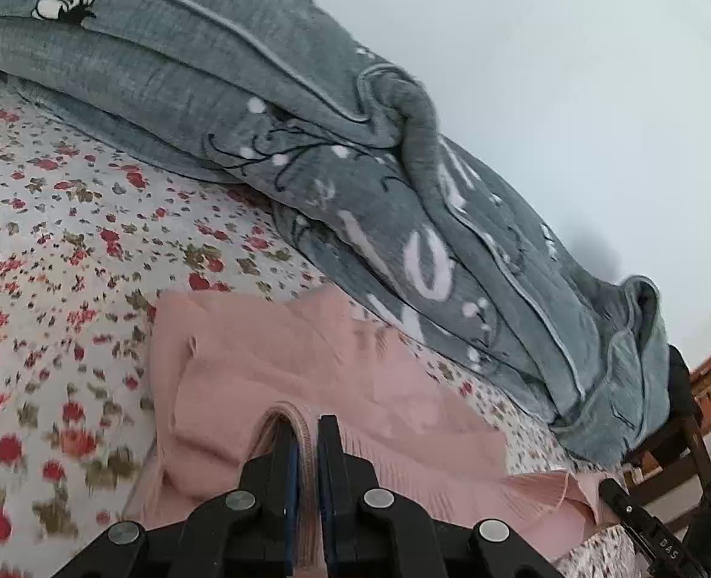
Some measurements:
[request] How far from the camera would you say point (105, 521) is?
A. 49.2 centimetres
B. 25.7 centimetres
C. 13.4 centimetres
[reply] C
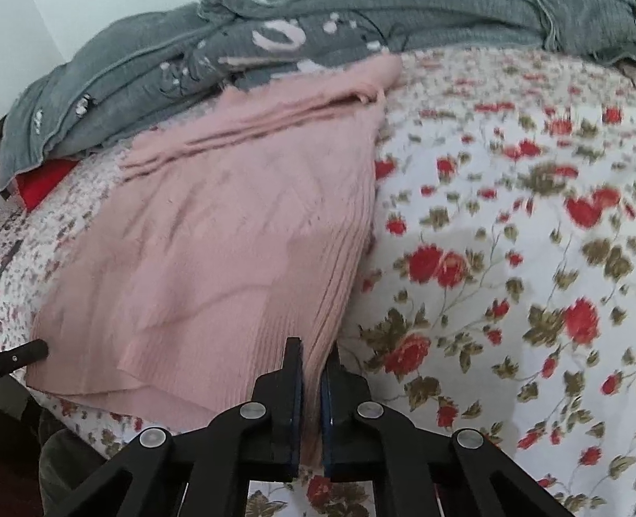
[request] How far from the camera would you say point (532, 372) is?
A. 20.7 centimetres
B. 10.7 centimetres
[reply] B
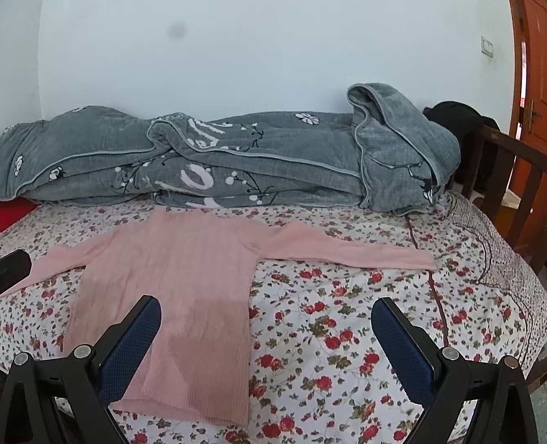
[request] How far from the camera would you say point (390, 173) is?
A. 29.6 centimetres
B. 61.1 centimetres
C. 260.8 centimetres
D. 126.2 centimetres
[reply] B
